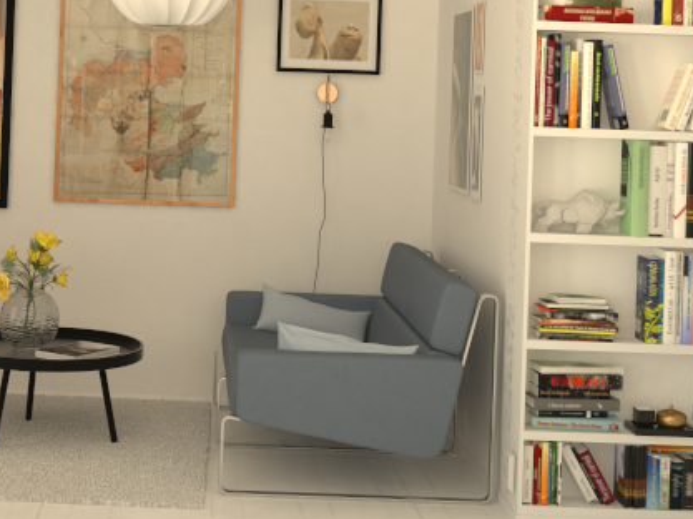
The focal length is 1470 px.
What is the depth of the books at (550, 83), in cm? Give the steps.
Edge pixels: (554, 38), (550, 127)
Actual size ≈ 30.4 cm
Apparent size = √((554 − 550)² + (127 − 38)²) = 89 px
Depth = focal length × actual size ÷ apparent size = 1470 × 30.4 ÷ 89 = 502.1 cm
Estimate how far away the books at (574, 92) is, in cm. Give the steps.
Edge pixels: (575, 47), (571, 128)
Actual size ≈ 27.7 cm
Apparent size = √((575 − 571)² + (128 − 47)²) = 81 px
Depth = focal length × actual size ÷ apparent size = 1470 × 27.7 ÷ 81 = 502.7 cm
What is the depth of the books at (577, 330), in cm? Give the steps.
Edge pixels: (539, 329), (615, 332)
Actual size ≈ 26.3 cm
Apparent size = √((615 − 539)² + (332 − 329)²) = 76 px
Depth = focal length × actual size ÷ apparent size = 1470 × 26.3 ÷ 76 = 508.7 cm
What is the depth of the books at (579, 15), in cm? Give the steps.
Edge pixels: (538, 12), (633, 15)
Actual size ≈ 32.7 cm
Apparent size = √((633 − 538)² + (15 − 12)²) = 95 px
Depth = focal length × actual size ÷ apparent size = 1470 × 32.7 ÷ 95 = 506.0 cm
